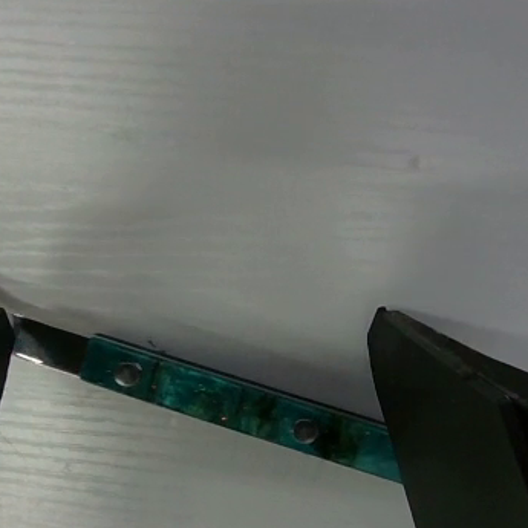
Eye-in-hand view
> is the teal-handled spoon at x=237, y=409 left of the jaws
no
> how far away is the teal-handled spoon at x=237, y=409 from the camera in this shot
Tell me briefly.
From the viewpoint of this photo, the teal-handled spoon at x=237, y=409 is 156 mm away.
